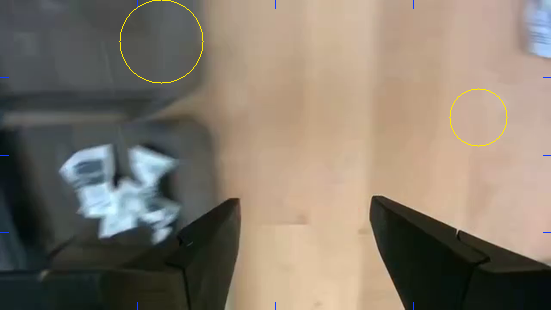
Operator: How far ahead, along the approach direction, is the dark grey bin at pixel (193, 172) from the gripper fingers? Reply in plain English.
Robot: The forward offset of the dark grey bin at pixel (193, 172) from the gripper's fingertips along the gripper's pointing direction is 4.3 inches.
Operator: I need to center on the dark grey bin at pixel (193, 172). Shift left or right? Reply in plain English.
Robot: To reach the dark grey bin at pixel (193, 172), the hand has to go left.
